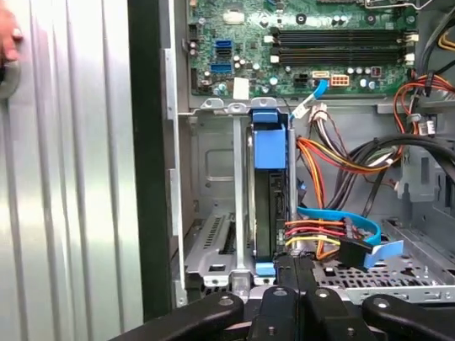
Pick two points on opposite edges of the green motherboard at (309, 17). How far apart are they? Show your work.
Actual size ≈ 24.3 cm
Edge pixels: (189, 17), (416, 17)
Size in the image = 416 − 189 = 227 px
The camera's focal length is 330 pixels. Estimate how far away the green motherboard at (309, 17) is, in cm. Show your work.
Depth = focal length × actual size / size in the image = 330 × 24.3 / 227 = 35.3 cm
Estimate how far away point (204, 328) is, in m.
0.099
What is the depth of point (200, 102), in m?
0.366
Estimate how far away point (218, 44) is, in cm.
34.8
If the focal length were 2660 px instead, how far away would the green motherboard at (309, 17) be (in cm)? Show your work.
Depth = focal length × actual size / size in the image = 2660 × 24.3 / 227 = 284.7 cm
